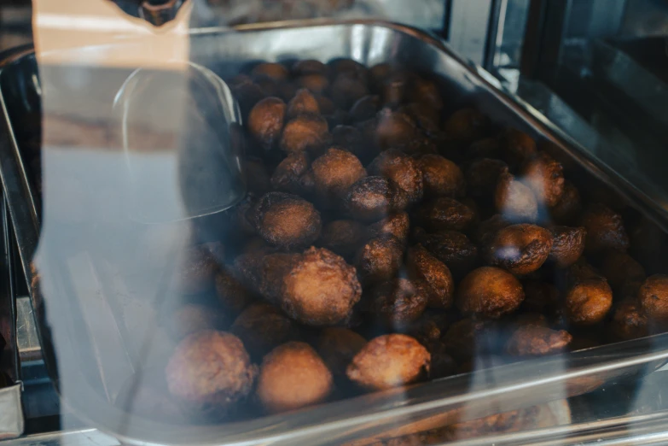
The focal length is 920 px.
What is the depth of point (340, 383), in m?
0.56
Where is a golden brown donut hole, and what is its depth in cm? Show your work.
Position in the image: (389, 362)
Edges: (345, 372), (429, 355)
Apparent span = sqrt((429 - 345)**2 + (372 - 355)**2) = 86 px
Real span ~ 5.0 cm
Depth = focal length * real span / apparent span = 920 * 5.0 / 86 = 53.5 cm
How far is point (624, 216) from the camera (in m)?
0.67
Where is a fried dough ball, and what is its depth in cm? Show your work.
Position in the image: (210, 372)
Edges: (165, 372), (257, 371)
Apparent span = sqrt((257 - 165)**2 + (372 - 371)**2) = 92 px
Real span ~ 5.3 cm
Depth = focal length * real span / apparent span = 920 * 5.3 / 92 = 53.0 cm
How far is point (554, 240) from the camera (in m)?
0.63
